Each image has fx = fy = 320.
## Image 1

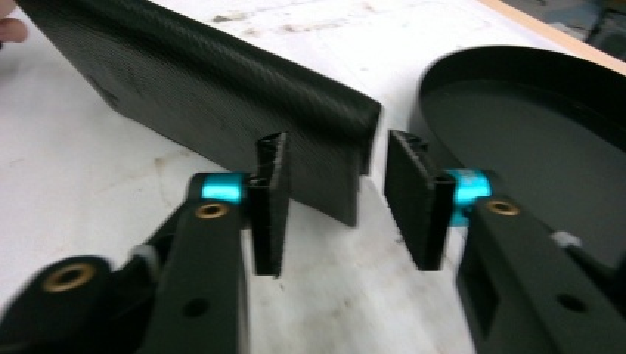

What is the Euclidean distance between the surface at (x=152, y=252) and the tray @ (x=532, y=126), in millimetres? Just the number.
251

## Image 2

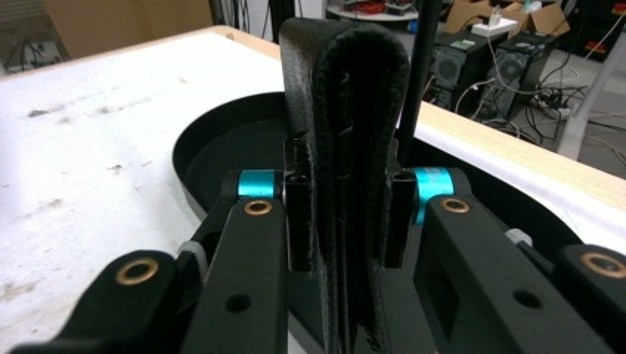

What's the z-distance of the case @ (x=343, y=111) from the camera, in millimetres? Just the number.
73

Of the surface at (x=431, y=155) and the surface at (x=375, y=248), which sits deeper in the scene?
surface at (x=431, y=155)

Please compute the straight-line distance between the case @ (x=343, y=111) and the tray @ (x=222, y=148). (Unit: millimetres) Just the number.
234

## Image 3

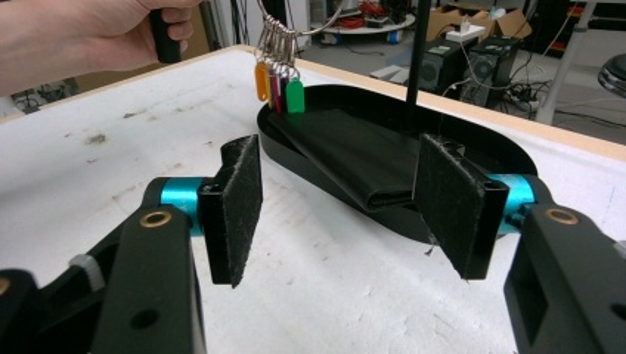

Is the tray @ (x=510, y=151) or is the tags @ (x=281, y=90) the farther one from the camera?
tags

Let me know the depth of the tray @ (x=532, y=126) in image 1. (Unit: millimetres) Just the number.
225

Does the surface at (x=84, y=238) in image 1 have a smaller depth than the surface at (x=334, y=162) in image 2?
no

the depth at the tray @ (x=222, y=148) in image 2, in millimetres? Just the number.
289

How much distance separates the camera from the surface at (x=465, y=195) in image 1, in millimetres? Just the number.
85

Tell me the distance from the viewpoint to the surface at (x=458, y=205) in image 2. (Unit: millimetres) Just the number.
76

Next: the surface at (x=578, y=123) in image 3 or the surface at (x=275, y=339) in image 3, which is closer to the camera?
surface at (x=275, y=339) in image 3

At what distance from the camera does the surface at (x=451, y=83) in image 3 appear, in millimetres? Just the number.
1610

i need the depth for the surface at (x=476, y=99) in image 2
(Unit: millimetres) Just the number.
1516

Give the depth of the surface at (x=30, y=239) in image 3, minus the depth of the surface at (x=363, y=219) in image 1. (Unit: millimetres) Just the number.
106

